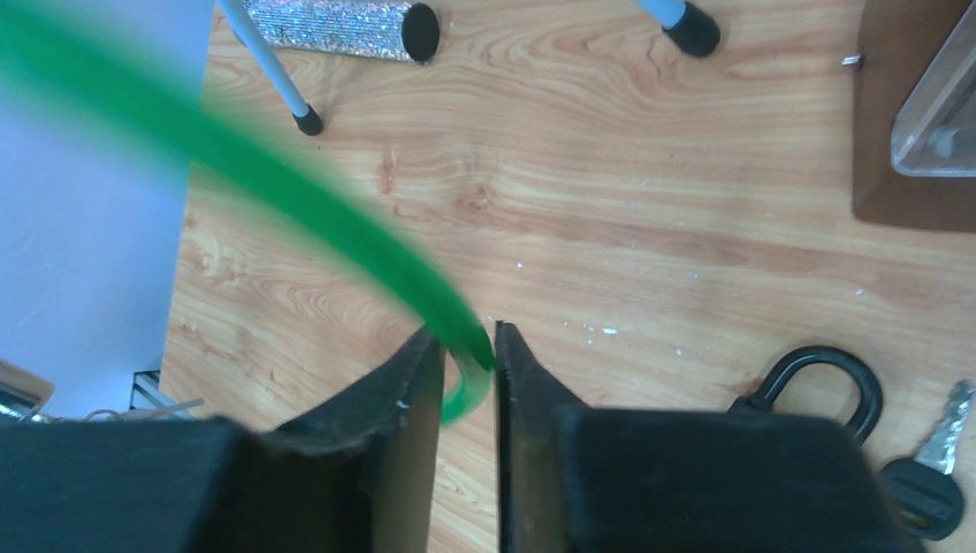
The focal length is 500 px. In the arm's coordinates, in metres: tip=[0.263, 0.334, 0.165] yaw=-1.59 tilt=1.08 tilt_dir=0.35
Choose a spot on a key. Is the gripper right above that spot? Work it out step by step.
Key: pixel (927, 490)
Spot straight below the gripper: (629, 325)
Error right in the image ≈ 0.118 m
Error up in the image ≈ -0.064 m
Image right, in the arm's axes = (cos(yaw), sin(yaw)) = (cos(-1.59), sin(-1.59)) = (-0.019, -1.000)
Image up, in the arm's axes = (-sin(yaw), cos(yaw)) = (1.000, -0.019)
Move = error right × image right + error up × image up = 0.118 × (-0.019, -1.000) + (-0.064) × (1.000, -0.019) = (-0.066, -0.117) m
Target = tip + move = (0.263, 0.334) + (-0.066, -0.117) = (0.197, 0.217) m
Length of the move = √((-0.066)² + (-0.117)²) = 0.134 m
Lined up (within 0.02 m)? 0.134 ≥ 0.02, so no
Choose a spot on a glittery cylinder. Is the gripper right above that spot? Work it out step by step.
Glittery cylinder: pixel (371, 29)
Spot straight below the gripper: (629, 325)
Error right in the image ≈ -0.163 m
Error up in the image ≈ 0.208 m
Image right, in the arm's axes = (cos(yaw), sin(yaw)) = (cos(-1.59), sin(-1.59)) = (-0.019, -1.000)
Image up, in the arm's axes = (-sin(yaw), cos(yaw)) = (1.000, -0.019)
Move = error right × image right + error up × image up = -0.163 × (-0.019, -1.000) + 0.208 × (1.000, -0.019) = (0.211, 0.159) m
Target = tip + move = (0.263, 0.334) + (0.211, 0.159) = (0.474, 0.493) m
Length of the move = √(0.211² + 0.159²) = 0.264 m
Lined up (within 0.02 m)? 0.264 ≥ 0.02, so no
